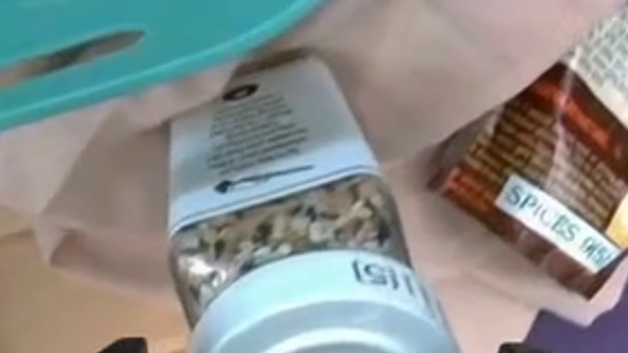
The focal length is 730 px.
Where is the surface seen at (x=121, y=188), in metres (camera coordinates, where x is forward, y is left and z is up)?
(0.179, 0.049, -0.003)

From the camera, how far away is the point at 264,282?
0.109 meters

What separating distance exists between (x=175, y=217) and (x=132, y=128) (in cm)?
4.2

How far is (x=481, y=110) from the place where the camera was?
18.3 cm

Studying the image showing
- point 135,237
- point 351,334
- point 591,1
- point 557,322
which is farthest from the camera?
point 557,322

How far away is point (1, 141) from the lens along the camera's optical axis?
15.9 centimetres

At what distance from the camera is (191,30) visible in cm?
12.5

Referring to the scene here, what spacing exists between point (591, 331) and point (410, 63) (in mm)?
138

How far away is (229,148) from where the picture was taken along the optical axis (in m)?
0.147

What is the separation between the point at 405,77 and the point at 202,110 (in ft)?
0.160

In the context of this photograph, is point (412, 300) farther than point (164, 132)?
No

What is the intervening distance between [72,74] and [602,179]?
5.61 inches

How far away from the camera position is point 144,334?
0.747 ft

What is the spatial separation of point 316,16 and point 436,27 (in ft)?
0.088

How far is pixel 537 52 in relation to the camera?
0.170 meters

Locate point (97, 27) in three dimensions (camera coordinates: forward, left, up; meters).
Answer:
(0.140, 0.042, 0.029)

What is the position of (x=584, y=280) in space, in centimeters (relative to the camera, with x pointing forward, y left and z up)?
(20.6, -7.4, -2.9)

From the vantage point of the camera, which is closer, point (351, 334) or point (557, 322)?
point (351, 334)

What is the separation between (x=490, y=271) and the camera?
0.740ft

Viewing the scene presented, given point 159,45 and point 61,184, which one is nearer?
point 159,45

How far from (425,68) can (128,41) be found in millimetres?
72

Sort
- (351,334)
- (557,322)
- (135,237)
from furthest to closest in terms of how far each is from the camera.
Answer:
(557,322) > (135,237) > (351,334)

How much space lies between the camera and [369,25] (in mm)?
167
